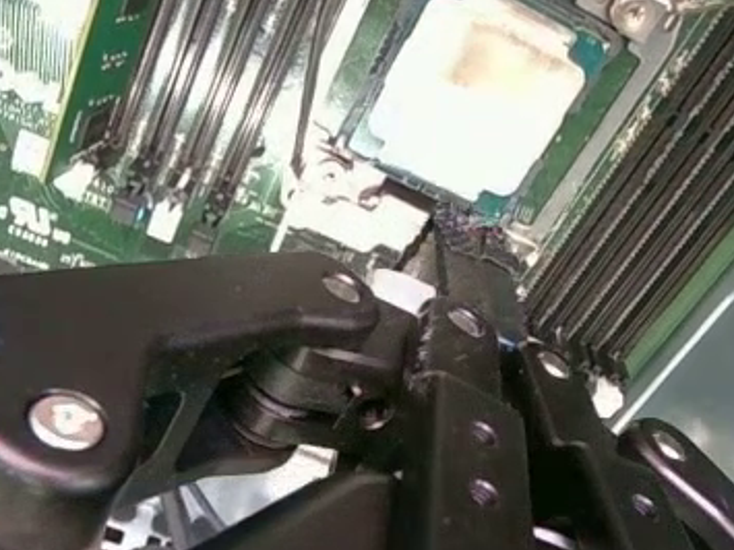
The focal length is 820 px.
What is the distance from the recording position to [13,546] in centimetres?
6.7

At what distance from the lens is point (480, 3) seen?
7.52 inches

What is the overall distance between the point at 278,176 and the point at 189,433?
13.0 centimetres

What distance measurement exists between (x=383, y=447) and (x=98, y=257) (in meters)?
0.163

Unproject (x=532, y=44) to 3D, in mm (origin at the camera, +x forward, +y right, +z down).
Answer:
(194, 39, -54)

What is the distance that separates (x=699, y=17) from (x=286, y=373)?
0.146 m

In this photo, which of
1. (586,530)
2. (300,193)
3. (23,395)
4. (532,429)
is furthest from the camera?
(300,193)

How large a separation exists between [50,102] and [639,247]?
0.163 m

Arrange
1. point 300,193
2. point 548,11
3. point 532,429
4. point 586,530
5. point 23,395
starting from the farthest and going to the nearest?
point 300,193, point 548,11, point 532,429, point 586,530, point 23,395

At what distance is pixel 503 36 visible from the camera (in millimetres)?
193

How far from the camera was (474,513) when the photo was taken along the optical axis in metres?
0.077

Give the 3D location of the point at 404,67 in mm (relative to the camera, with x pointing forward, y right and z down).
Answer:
(198, 9, -49)

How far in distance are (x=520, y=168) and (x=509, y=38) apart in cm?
3.3

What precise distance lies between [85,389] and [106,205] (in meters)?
0.167

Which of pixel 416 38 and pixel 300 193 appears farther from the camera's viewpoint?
pixel 300 193

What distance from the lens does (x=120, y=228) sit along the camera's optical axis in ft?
0.771

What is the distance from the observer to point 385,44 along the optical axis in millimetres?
202

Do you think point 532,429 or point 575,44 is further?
point 575,44

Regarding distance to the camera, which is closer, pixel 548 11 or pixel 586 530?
pixel 586 530

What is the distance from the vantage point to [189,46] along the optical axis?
0.668 feet

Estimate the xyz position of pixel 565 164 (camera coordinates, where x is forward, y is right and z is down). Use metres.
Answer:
(0.216, 0.052, -0.029)

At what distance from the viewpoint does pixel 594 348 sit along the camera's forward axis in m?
0.242

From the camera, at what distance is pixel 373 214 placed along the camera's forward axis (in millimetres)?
220
